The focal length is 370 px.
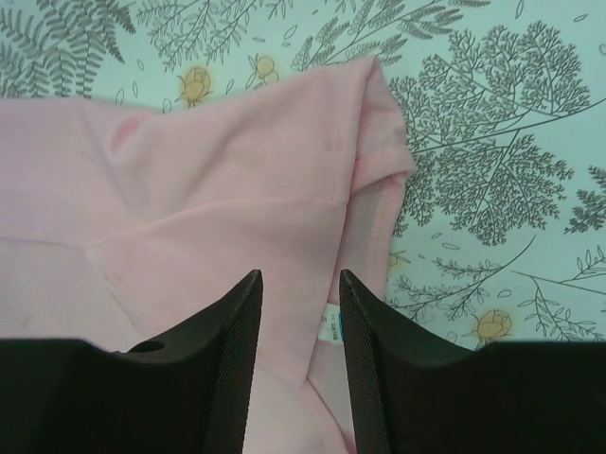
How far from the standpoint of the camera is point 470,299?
0.21 meters

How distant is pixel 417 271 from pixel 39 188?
0.27 m

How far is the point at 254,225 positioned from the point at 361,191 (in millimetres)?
69

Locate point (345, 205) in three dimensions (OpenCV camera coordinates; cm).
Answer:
(2.3, -1.4, 20.7)

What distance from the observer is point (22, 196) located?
0.28m

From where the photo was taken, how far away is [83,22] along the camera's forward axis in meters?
0.23

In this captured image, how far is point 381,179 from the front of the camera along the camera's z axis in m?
0.20

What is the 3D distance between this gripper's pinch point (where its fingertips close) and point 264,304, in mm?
101

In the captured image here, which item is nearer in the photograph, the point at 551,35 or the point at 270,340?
the point at 551,35

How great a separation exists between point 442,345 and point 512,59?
6.26 inches

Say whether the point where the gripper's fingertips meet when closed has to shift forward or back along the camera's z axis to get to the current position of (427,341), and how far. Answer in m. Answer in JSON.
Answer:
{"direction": "back", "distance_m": 0.070}

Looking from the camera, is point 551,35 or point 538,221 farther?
point 538,221

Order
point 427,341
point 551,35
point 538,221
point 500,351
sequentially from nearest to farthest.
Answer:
point 500,351 → point 427,341 → point 551,35 → point 538,221

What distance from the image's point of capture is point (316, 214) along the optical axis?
217 mm

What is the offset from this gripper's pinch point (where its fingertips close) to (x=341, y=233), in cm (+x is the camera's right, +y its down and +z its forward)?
(2.3, -1.8, 6.6)

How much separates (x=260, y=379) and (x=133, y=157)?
17.3cm

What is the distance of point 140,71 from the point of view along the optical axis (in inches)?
8.89

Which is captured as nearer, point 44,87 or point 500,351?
point 500,351

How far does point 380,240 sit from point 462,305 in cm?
5.9

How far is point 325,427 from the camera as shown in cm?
25.2

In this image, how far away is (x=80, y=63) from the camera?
0.772ft

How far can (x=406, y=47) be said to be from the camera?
0.18 meters

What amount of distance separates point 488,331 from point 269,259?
0.13 m

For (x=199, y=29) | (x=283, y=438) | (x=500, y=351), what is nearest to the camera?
(x=500, y=351)

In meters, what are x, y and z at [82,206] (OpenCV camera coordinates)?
(-0.157, -0.017, 0.263)

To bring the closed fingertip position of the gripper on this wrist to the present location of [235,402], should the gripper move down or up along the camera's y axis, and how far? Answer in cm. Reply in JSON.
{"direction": "down", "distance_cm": 2.3}

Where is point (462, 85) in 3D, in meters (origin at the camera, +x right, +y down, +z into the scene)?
(0.078, -0.072, 0.182)
